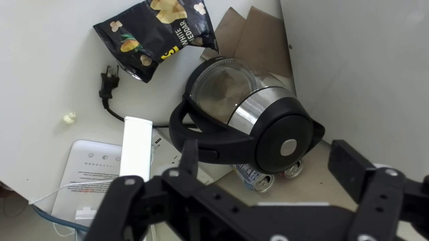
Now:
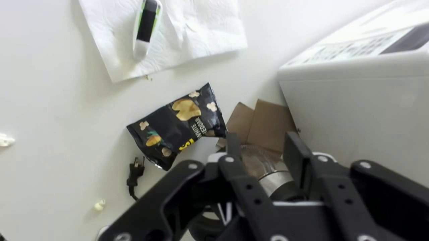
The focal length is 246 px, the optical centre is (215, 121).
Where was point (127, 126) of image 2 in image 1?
[94, 26]
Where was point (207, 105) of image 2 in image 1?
[195, 6]
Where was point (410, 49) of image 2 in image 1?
out of view
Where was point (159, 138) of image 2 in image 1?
[136, 43]
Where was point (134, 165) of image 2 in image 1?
[107, 75]
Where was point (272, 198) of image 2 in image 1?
[265, 115]
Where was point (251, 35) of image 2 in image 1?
out of view
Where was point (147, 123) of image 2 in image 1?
[120, 23]
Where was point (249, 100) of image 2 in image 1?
[241, 6]
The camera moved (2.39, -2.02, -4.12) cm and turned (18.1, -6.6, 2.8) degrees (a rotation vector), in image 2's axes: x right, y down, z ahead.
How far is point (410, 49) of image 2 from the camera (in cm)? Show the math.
Match in image 1: out of view, so can't triangulate
Estimated depth ≈ 28.5 cm
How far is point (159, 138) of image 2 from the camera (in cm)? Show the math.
Match in image 1: (136, 43)
Lens distortion: small
With the camera's turn undone = (136, 43) rotated by (-18.1, 6.6, -2.8) degrees = (168, 127)
Shift in y = 127 − 138 = -11 px
Pixels from centre = 127 − 121 = 6 px
Depth = (focal length × move down − pixels from centre × move ahead) ÷ shift = (246 × (-2.02) − 6 × (-4.12)) ÷ (-11) = (-496.92 − (-24.72)) ÷ (-11) = -472.2 ÷ (-11) = 42.9 cm
